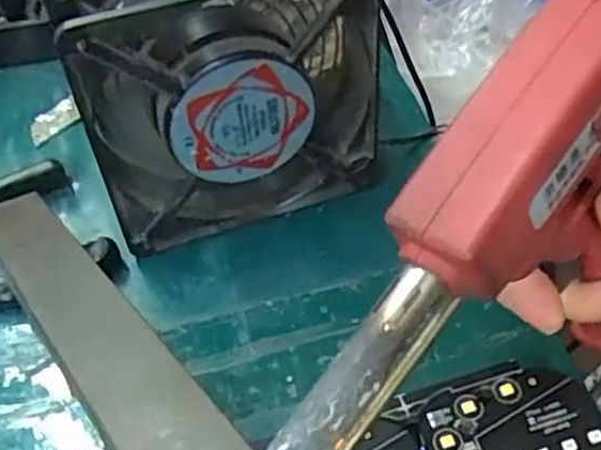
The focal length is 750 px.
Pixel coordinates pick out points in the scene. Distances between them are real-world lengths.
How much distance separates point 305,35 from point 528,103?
136mm

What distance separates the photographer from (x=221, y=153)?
12.43 inches

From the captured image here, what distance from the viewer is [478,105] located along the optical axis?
18.3cm

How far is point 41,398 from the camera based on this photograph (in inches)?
11.70

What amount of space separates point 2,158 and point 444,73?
35.1cm

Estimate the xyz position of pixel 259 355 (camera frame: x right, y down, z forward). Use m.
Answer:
(-0.017, 0.053, 0.305)

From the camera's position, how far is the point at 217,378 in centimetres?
30.0

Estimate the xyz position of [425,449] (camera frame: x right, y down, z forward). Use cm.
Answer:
(3.6, 6.5, 21.4)

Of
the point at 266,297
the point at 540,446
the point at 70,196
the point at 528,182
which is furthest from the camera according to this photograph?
the point at 70,196

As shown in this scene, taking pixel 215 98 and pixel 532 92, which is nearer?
pixel 532 92

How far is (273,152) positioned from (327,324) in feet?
0.256

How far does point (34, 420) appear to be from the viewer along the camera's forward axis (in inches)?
11.40

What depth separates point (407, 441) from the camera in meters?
0.216

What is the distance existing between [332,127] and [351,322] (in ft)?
0.321

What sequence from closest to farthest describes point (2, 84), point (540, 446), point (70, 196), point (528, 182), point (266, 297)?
point (528, 182), point (540, 446), point (266, 297), point (70, 196), point (2, 84)

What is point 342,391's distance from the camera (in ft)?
0.555

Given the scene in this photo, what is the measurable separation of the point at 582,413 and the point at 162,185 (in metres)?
0.214

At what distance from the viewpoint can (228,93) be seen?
296 millimetres

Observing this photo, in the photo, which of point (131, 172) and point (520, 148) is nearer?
point (520, 148)

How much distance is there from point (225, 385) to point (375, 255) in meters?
0.091

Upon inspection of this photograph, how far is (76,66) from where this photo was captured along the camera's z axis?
0.871 ft

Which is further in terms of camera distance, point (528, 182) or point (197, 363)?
point (197, 363)

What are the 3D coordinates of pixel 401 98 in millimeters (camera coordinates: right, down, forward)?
(56, -70, 417)
